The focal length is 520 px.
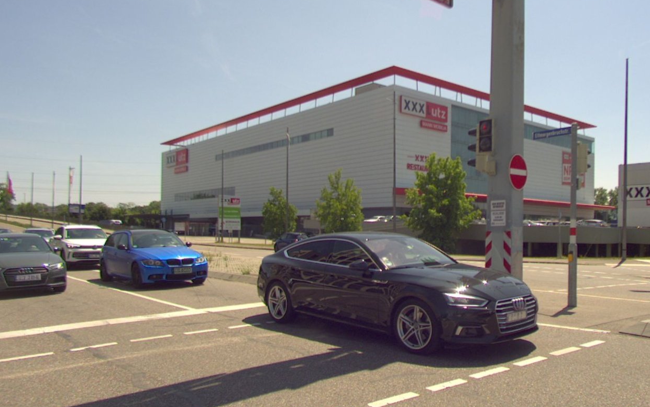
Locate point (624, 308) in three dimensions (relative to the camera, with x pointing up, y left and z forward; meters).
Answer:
(-1.95, -5.74, 9.51)

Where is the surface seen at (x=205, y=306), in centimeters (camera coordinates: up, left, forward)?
(-191, 226, 1020)

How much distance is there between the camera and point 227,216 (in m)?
66.9

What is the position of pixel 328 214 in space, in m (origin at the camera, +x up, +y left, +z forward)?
(-1.05, -0.49, 51.20)

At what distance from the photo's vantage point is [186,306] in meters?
10.2

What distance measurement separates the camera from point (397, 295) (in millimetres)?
6237

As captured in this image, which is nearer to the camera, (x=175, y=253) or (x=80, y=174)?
(x=175, y=253)

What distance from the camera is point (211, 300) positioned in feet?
35.4

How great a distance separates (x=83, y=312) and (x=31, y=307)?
154 centimetres

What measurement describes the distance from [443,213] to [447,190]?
1.81 m

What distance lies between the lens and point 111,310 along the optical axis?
32.6 ft

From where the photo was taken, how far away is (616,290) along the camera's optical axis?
13.3 m

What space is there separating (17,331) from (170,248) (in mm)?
6574

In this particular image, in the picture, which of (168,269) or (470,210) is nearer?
(168,269)

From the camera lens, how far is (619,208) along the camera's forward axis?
3461 centimetres

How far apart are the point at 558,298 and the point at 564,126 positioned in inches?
146

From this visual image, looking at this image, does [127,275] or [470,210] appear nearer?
[127,275]

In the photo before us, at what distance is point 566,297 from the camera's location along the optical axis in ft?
37.2

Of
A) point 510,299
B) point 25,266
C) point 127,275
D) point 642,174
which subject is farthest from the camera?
point 642,174

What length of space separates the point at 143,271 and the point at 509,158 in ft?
30.2

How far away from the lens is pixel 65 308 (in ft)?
33.8

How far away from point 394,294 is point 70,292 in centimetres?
962

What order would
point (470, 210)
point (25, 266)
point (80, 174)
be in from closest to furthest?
point (25, 266), point (470, 210), point (80, 174)
